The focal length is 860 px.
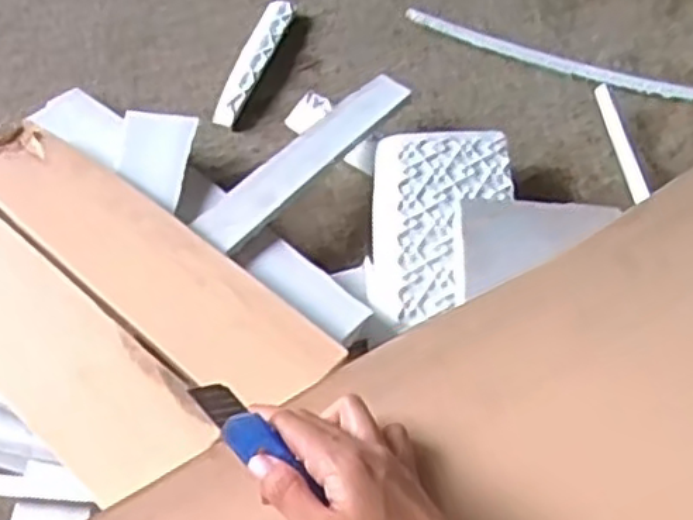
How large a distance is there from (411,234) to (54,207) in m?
0.23

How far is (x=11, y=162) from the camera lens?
0.54 metres

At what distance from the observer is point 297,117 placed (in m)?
0.62

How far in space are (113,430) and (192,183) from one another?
182mm

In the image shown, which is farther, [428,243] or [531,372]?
[428,243]

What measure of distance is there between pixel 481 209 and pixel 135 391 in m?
0.23

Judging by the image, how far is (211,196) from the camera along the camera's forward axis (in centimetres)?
55.5

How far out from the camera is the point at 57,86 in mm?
623

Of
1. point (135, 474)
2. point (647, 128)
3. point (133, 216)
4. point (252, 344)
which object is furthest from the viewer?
point (647, 128)

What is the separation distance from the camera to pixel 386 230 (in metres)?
0.55

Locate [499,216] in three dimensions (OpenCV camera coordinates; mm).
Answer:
(91, -26, 528)

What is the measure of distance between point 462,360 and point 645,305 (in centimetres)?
10.6

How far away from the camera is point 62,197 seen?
532mm

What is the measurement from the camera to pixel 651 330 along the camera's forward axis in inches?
18.91

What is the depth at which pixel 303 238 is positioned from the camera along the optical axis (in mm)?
583

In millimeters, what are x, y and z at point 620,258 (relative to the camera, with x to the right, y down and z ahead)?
(152, -1, 498)

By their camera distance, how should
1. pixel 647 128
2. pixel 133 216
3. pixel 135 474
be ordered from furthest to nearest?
pixel 647 128, pixel 133 216, pixel 135 474

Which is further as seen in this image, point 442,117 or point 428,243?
point 442,117

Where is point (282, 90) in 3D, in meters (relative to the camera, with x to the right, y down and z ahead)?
(-0.048, -0.127, 0.640)

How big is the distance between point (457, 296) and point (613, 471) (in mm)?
138

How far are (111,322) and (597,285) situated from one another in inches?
10.75

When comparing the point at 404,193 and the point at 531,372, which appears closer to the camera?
the point at 531,372

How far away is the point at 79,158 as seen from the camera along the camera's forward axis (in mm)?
547
